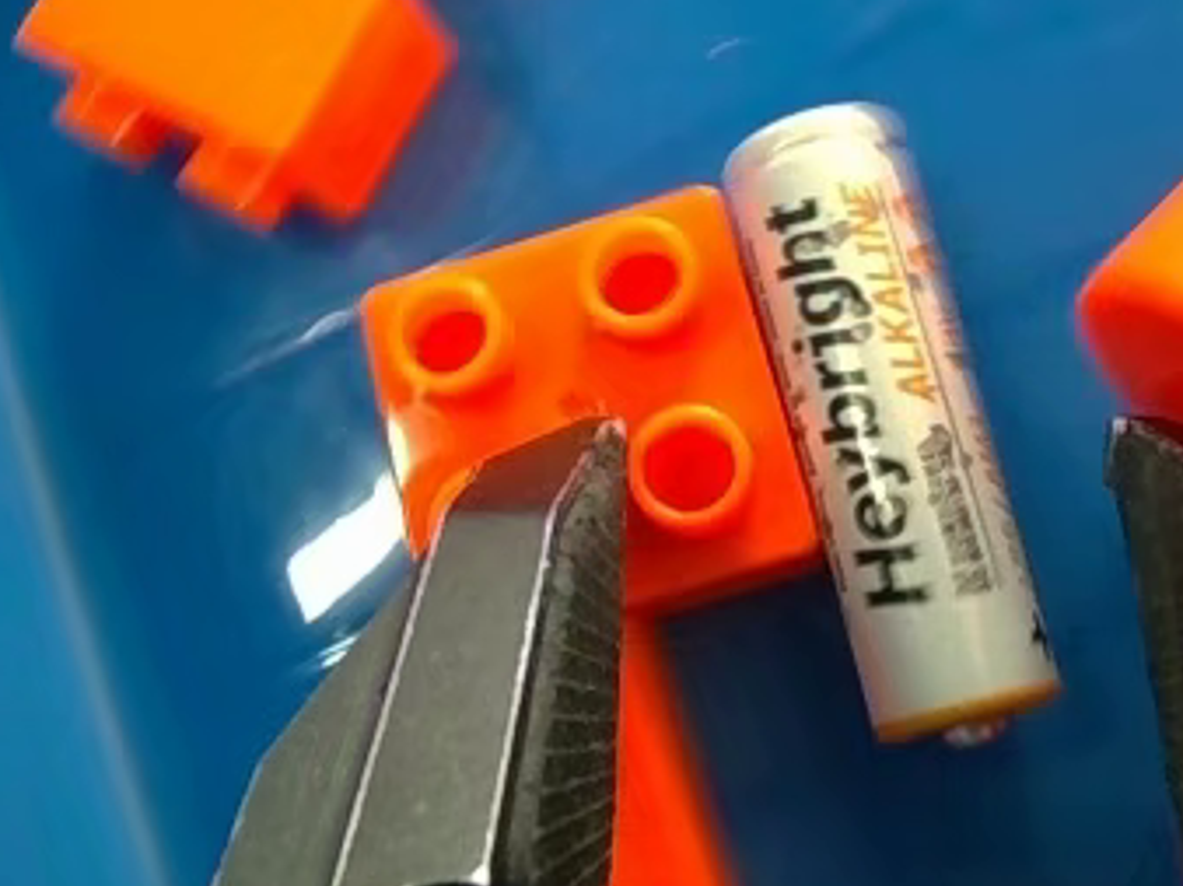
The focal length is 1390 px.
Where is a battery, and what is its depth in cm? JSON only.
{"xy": [890, 428], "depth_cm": 10.7}
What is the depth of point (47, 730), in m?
0.121
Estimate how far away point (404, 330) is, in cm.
11.6
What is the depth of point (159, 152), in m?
0.140
